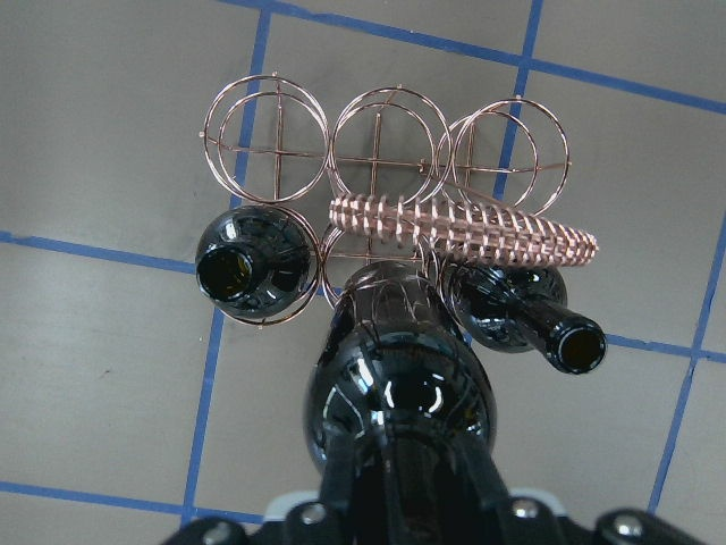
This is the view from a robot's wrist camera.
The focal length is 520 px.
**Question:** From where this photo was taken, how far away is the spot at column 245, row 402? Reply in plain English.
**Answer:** In camera coordinates, the spot at column 245, row 402 has a depth of 501 millimeters.

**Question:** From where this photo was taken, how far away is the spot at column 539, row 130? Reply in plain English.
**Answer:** In camera coordinates, the spot at column 539, row 130 has a depth of 487 millimeters.

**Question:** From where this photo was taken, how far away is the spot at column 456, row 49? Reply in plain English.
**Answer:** In camera coordinates, the spot at column 456, row 49 has a depth of 470 millimeters.

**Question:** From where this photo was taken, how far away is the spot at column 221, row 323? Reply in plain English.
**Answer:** In camera coordinates, the spot at column 221, row 323 has a depth of 489 millimeters.

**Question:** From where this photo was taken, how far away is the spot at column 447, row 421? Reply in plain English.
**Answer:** In camera coordinates, the spot at column 447, row 421 has a depth of 170 millimeters.

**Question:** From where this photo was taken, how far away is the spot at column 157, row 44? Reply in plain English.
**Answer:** In camera coordinates, the spot at column 157, row 44 has a depth of 449 millimeters.

